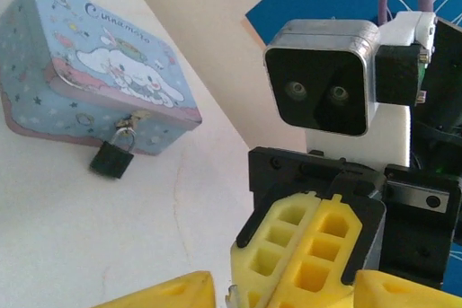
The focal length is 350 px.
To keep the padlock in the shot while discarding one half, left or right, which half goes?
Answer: right
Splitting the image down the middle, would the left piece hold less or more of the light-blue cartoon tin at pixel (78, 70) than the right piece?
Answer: more
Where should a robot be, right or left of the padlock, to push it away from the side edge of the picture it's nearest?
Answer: left
